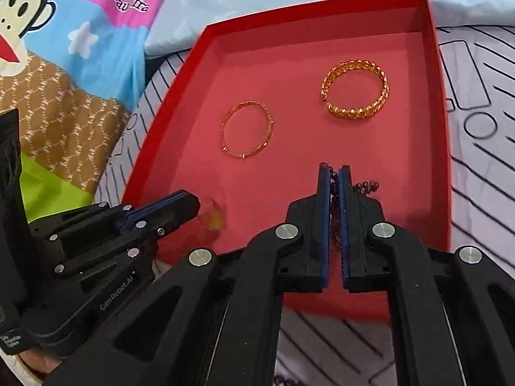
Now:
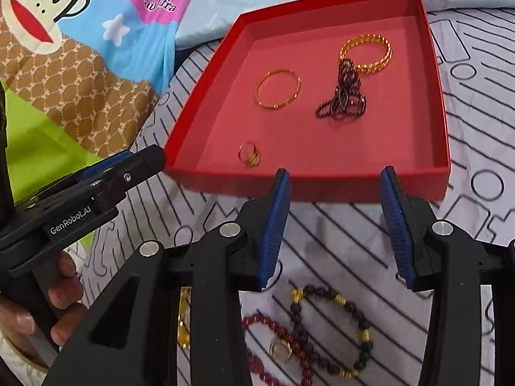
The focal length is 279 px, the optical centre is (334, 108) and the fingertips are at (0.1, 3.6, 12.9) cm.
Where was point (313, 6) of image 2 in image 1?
[295, 17]
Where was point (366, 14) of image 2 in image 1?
[360, 27]
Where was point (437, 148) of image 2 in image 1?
[438, 241]
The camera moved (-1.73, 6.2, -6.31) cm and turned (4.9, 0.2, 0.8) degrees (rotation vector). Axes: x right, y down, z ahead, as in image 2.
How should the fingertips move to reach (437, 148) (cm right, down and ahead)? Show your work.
In image 1: (438, 241)
Lens distortion: too large to triangulate
Depth by eye ≈ 19.6 cm
Right of the camera ≈ 7.6 cm
Down from the camera ≈ 3.0 cm
Offset = (right, down, depth) − fingertips = (7.6, 3.0, 19.6) − (0.1, 3.6, 12.9) = (7.5, -0.6, 6.7) cm
Would the fingertips close on that exact spot? no
